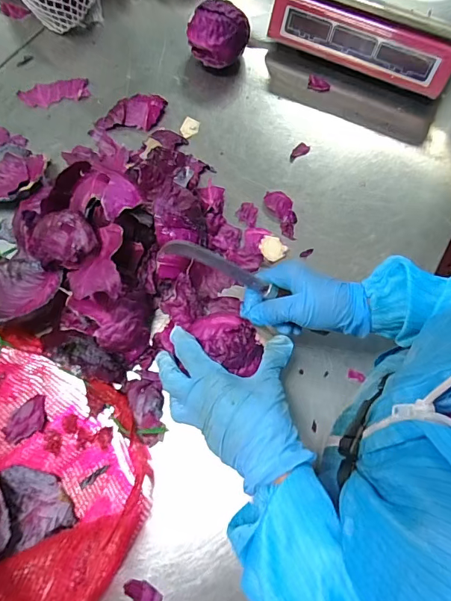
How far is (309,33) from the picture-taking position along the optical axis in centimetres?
62.2

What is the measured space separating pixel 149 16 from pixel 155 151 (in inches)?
13.74

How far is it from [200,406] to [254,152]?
0.40 meters

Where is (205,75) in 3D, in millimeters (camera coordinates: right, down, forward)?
(-33, -375, 659)

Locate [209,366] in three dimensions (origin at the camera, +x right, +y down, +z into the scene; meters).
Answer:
(-0.014, 0.059, 0.395)

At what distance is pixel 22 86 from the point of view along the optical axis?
0.66 meters

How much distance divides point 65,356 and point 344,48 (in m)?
0.60

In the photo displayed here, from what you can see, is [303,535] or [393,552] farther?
[303,535]

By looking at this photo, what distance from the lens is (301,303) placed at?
0.40 meters

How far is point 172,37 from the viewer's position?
68.4 centimetres

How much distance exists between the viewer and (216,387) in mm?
382

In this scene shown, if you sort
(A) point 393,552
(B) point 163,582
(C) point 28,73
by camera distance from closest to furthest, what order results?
(A) point 393,552 < (B) point 163,582 < (C) point 28,73

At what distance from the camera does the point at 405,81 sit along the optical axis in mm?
608

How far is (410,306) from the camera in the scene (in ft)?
1.25

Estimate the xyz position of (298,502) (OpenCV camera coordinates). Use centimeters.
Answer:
(5.3, 14.5, 31.9)

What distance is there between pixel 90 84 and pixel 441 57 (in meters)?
0.54

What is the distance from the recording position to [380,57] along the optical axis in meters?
0.60

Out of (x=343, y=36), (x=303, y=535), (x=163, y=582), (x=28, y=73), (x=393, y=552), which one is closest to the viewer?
(x=393, y=552)

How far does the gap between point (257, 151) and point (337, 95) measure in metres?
0.20

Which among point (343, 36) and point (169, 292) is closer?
point (169, 292)

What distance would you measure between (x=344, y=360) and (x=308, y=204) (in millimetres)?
222

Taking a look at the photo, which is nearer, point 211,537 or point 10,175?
point 211,537

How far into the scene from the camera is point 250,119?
63.0 centimetres
